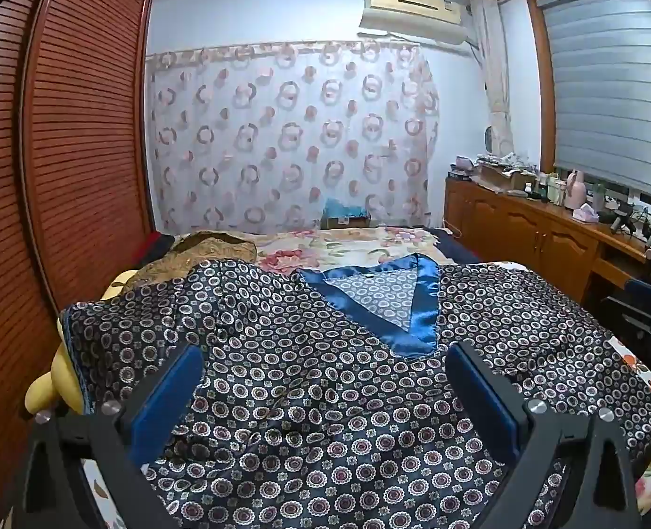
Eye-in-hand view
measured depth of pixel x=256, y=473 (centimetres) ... 16.1
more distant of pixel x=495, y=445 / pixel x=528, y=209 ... pixel x=528, y=209
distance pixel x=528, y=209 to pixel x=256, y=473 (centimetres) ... 175.1
